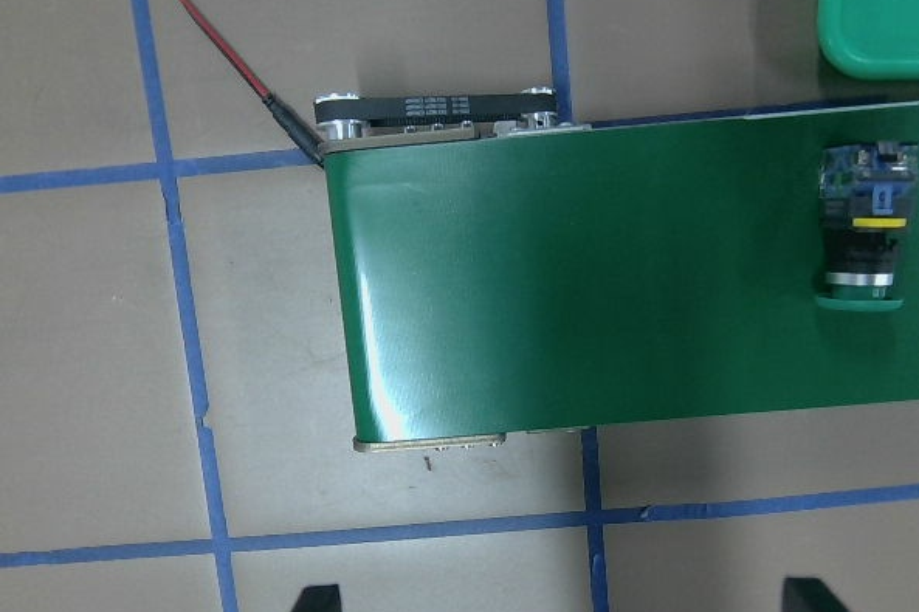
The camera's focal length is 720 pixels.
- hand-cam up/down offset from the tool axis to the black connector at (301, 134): Up 15 cm.
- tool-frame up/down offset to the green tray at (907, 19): Up 21 cm.
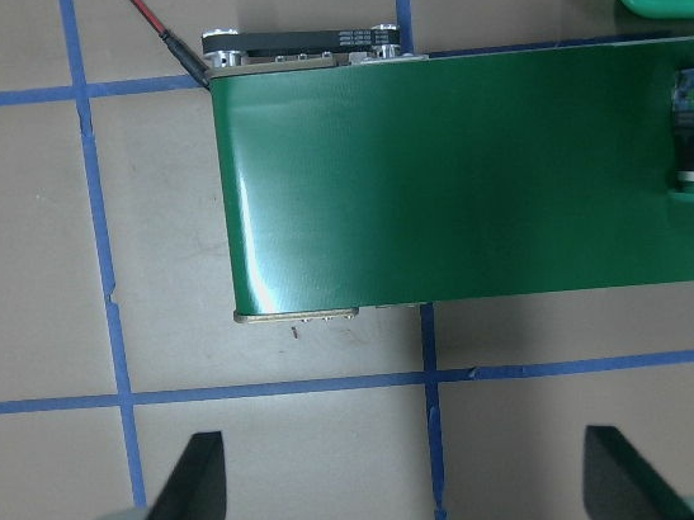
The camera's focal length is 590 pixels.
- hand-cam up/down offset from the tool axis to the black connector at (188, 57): Up 15 cm.
